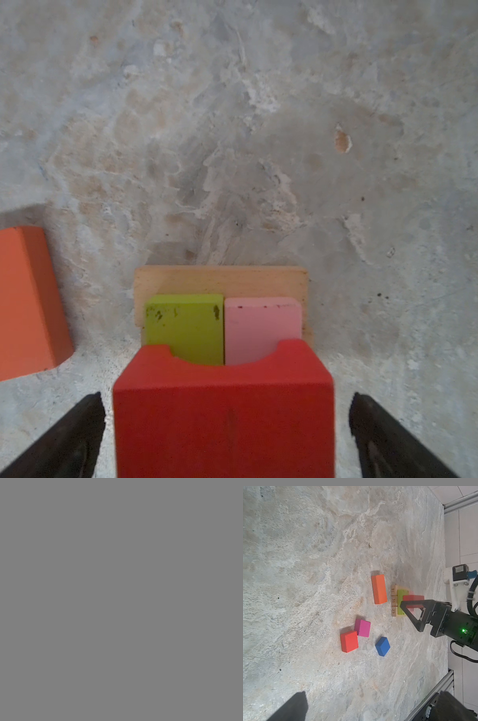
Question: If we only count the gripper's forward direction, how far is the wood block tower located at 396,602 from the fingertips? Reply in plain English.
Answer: Looks like 31.5 centimetres.

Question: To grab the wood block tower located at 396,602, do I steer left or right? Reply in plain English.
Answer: Right, no doubt.

